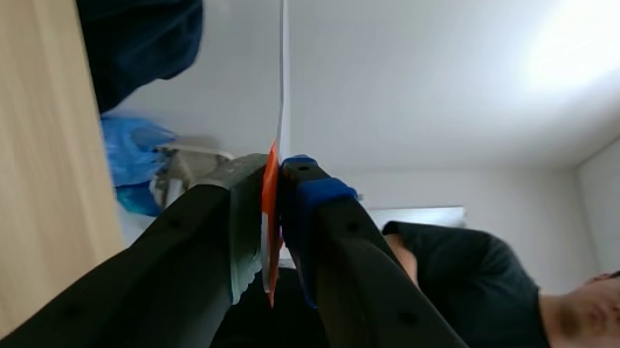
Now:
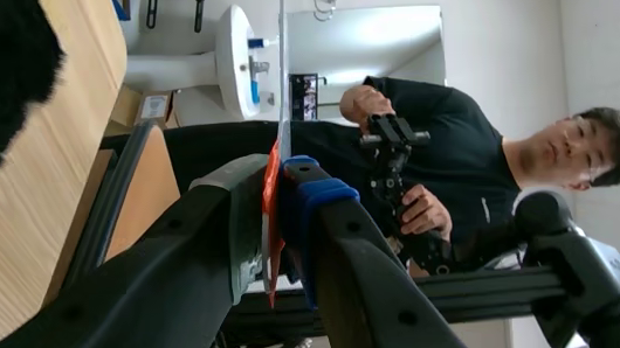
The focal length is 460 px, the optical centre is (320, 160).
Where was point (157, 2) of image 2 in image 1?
hidden
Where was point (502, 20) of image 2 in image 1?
[528, 222]
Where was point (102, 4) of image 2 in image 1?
hidden
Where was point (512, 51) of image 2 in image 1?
[543, 254]
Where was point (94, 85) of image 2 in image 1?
out of view
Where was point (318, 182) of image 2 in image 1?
on the gripper
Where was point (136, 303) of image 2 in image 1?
on the gripper
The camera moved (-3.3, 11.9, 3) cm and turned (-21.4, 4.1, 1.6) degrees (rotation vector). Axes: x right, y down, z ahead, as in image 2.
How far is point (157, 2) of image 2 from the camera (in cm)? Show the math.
In image 1: hidden, so can't triangulate
Estimated depth: about 226.1 cm
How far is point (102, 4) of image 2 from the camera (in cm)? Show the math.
In image 1: hidden, so can't triangulate
Estimated depth: about 50.2 cm
